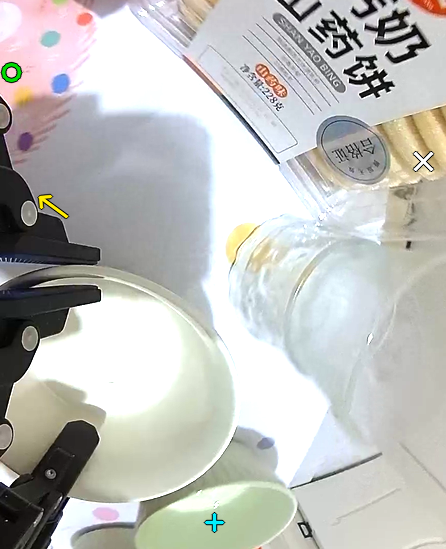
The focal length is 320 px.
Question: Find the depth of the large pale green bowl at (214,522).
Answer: I'd estimate 21.3 cm.

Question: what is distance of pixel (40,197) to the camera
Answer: Around 14.8 cm.

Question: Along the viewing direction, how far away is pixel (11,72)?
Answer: I'd estimate 12.4 cm.

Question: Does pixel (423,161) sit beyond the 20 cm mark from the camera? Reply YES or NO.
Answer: NO

